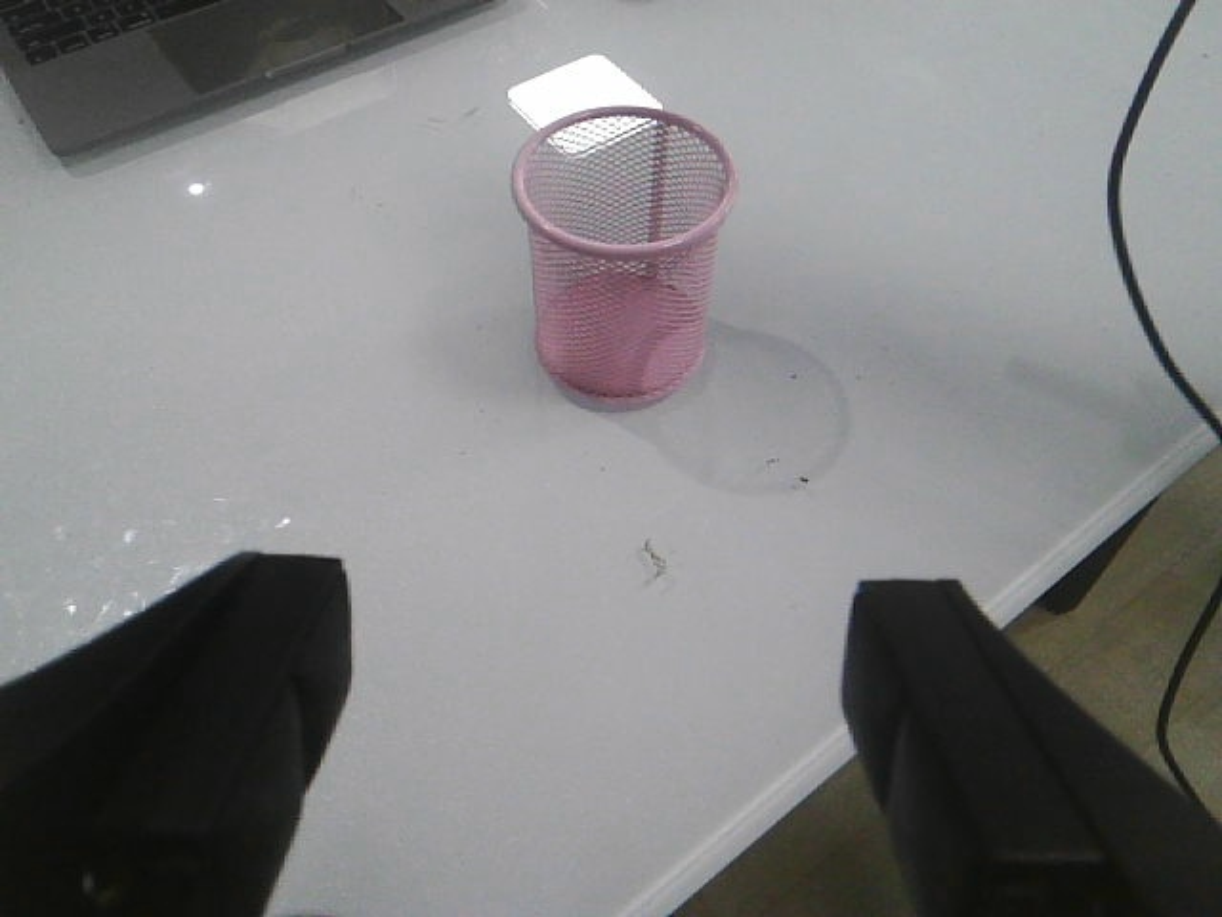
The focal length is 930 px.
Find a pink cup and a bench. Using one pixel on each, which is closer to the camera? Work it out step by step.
Pink cup: pixel (625, 258), depth ≈ 34.2 cm
Bench: pixel (289, 423), depth ≈ 41.6 cm
Compare the depths: 34.2 < 41.6
Closer: pink cup
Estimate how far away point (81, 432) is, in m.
0.413
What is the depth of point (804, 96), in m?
0.560
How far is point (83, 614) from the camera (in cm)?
36.3
